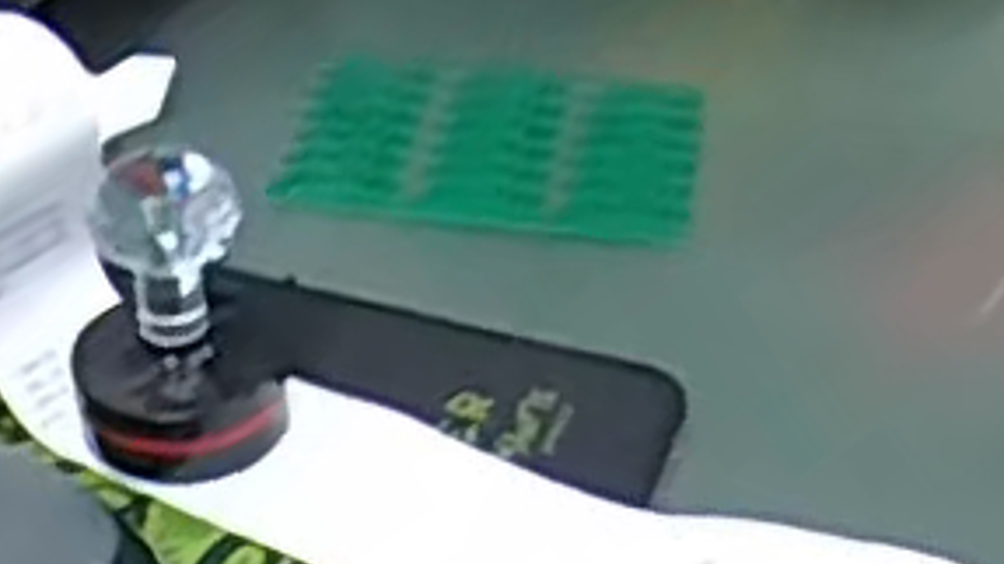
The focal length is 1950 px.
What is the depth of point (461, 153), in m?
0.603
